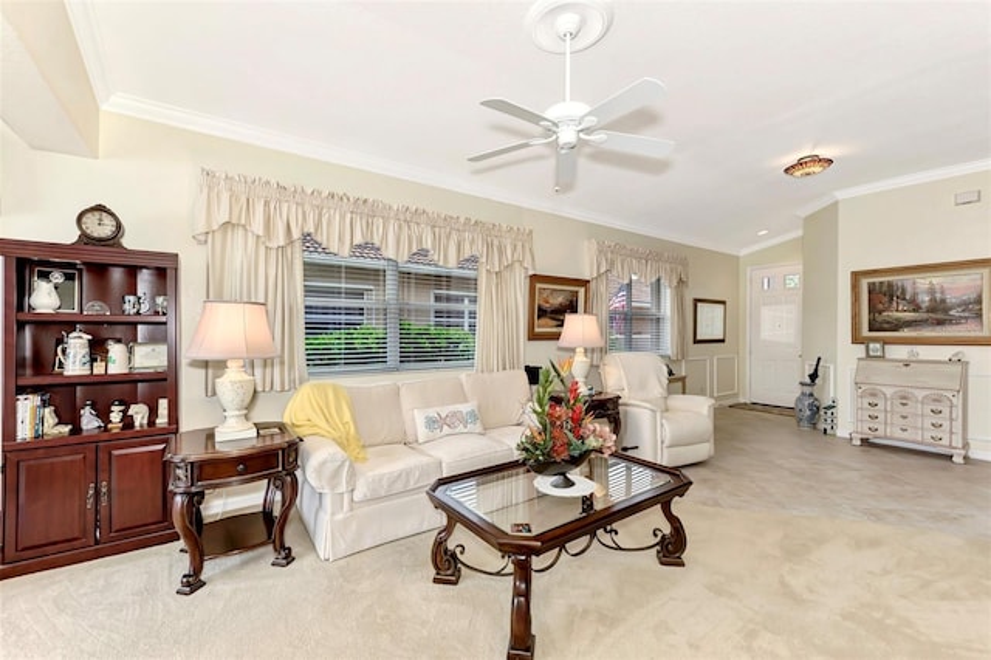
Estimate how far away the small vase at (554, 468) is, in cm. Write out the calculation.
Opposite edges: (526, 465), (589, 454)
Real size ≈ 32.5 cm
Size in the image = √((589 - 526)² + (465 - 454)²) = 64 px
Focal length ≈ 430 px
Distance = focal length × real size / size in the image = 430 × 32.5 / 64 = 218.4 cm
